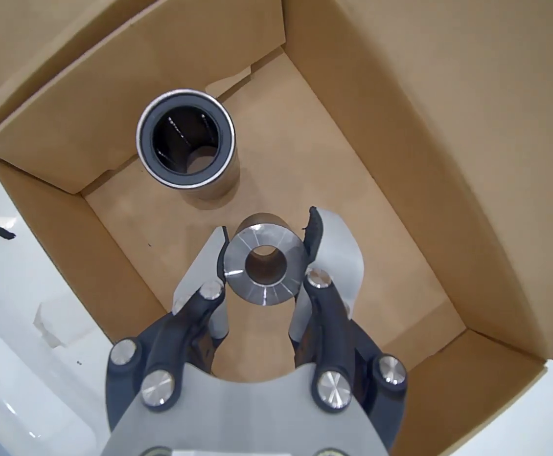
Euclidean distance the short steel bushing at (244, 274) to pixel (329, 129) - 13.3 centimeters
the short steel bushing at (244, 274) distance from viewpoint - 11.0 centimeters
excess range of pixel (306, 213) relative to pixel (209, 271) - 9.2 centimeters
closer: pixel (197, 74) or pixel (365, 389) - pixel (365, 389)
